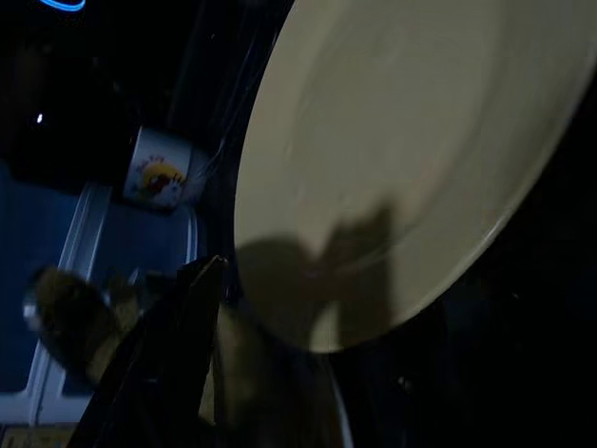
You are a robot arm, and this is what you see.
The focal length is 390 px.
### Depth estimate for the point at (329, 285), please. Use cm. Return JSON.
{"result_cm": 17.2}

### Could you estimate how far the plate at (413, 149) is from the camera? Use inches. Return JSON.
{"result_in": 6.0}

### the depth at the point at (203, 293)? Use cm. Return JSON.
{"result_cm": 9.5}

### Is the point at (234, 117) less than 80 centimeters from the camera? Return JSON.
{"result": true}

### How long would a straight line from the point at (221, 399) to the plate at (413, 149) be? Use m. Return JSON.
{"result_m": 0.121}

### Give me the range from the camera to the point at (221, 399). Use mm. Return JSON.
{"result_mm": 147}

